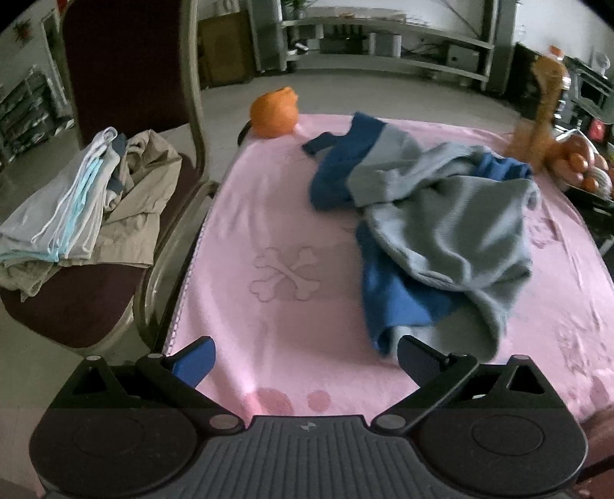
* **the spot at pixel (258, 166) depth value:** 0.47 m.
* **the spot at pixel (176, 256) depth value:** 0.37 m.
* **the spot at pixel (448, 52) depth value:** 1.55 m.
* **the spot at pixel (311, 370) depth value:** 0.27 m.
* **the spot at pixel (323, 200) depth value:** 0.38 m.
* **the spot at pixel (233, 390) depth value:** 0.26 m.
